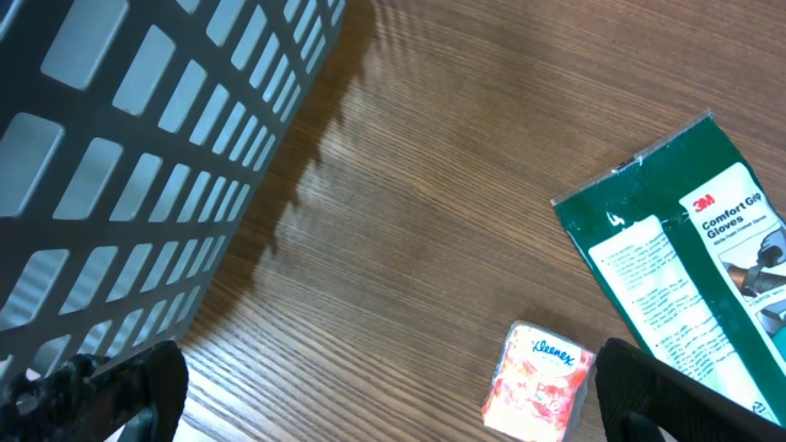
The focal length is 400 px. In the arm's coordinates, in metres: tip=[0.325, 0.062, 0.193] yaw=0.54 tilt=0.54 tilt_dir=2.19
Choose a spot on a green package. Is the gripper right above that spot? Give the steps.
Green package: pixel (672, 222)
Going straight down, the gripper lands at: (405, 288)
Error right in the picture ~ 0.192 m
Error up in the picture ~ 0.049 m
Picture right, in the arm's axes = (cos(yaw), sin(yaw)) = (cos(0.54), sin(0.54)) = (0.858, 0.514)
Picture up, in the arm's axes = (-sin(yaw), cos(yaw)) = (-0.514, 0.858)
Move = error right * picture right + error up * picture up = 0.192 * (0.858, 0.514) + 0.049 * (-0.514, 0.858) = (0.140, 0.141) m
Goal = tip + move = (0.325, 0.062) + (0.140, 0.141) = (0.465, 0.203) m
Distance to move = sqrt(0.140**2 + 0.141**2) = 0.199 m
Lined up (within 0.02 m)? 0.199 >= 0.02, so no
